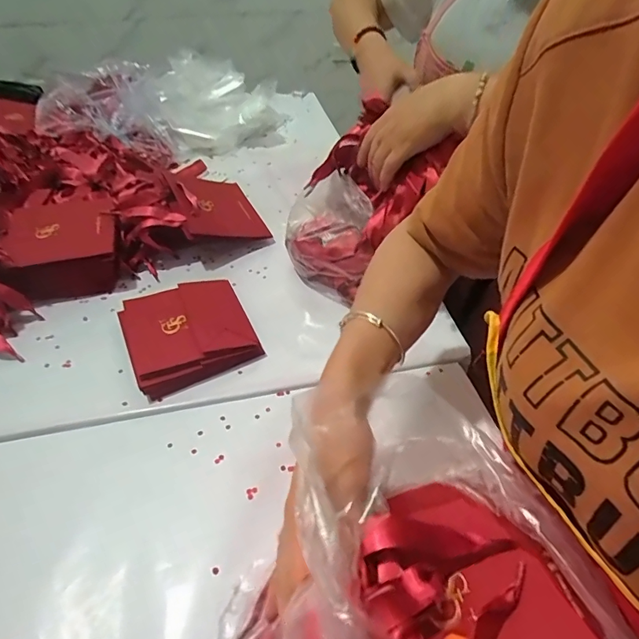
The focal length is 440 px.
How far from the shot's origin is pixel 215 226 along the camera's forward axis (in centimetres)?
65.8

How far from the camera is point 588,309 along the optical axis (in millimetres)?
179

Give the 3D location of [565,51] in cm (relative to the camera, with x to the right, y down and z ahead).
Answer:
(10.8, -11.7, 19.4)

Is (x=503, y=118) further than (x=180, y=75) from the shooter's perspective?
No

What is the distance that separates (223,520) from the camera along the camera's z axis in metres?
0.405

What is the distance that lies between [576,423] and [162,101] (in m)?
1.000

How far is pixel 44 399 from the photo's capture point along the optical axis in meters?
0.492

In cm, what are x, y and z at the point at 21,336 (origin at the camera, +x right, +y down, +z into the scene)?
(-37.7, 2.2, 55.9)

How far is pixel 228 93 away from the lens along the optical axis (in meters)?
0.994

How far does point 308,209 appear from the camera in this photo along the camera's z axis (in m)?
0.611

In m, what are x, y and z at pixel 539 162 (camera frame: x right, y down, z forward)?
(0.107, -0.077, 0.216)

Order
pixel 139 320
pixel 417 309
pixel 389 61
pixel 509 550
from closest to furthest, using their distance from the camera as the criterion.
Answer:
pixel 509 550 → pixel 417 309 → pixel 139 320 → pixel 389 61

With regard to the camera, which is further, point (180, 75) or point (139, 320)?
point (180, 75)

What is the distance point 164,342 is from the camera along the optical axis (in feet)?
1.723

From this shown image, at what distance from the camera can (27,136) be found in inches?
33.28

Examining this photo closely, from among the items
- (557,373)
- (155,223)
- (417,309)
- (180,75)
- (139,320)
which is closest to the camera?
(557,373)

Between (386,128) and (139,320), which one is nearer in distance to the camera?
(386,128)

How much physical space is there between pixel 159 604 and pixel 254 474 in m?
0.128

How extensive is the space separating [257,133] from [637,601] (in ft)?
3.427

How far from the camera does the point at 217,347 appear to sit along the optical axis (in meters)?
0.504

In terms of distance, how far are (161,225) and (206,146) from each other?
0.400m

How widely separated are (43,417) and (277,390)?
25.2 cm

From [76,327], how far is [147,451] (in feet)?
0.723
